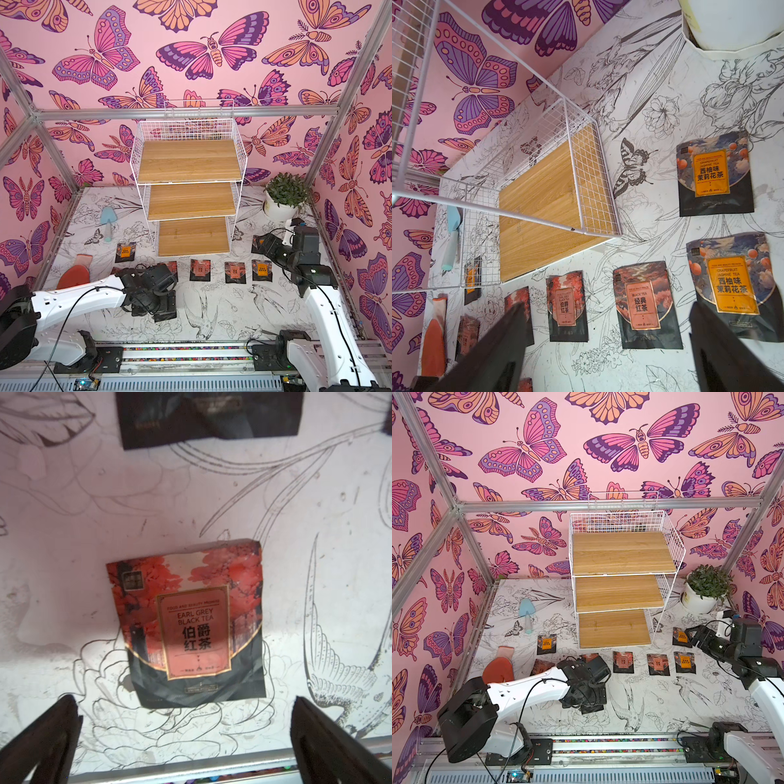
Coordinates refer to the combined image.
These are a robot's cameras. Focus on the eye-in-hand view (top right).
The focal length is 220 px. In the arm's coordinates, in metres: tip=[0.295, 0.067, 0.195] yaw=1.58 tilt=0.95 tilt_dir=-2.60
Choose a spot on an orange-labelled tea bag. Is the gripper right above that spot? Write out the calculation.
Orange-labelled tea bag: pixel (715, 176)
Spot straight below the gripper: (707, 289)
Error right in the image ≈ 0.023 m
Error up in the image ≈ 0.114 m
Image right, in the arm's axes = (cos(yaw), sin(yaw)) = (cos(1.58), sin(1.58)) = (-0.009, 1.000)
Image up, in the arm's axes = (-sin(yaw), cos(yaw)) = (-1.000, -0.009)
Move = error right × image right + error up × image up = 0.023 × (-0.009, 1.000) + 0.114 × (-1.000, -0.009) = (-0.114, 0.022) m
Goal = tip + move = (0.295, 0.067) + (-0.114, 0.022) = (0.181, 0.089) m
Distance to move = √((-0.114)² + 0.022²) = 0.116 m
Lined up (within 0.02 m)? 0.116 ≥ 0.02, so no
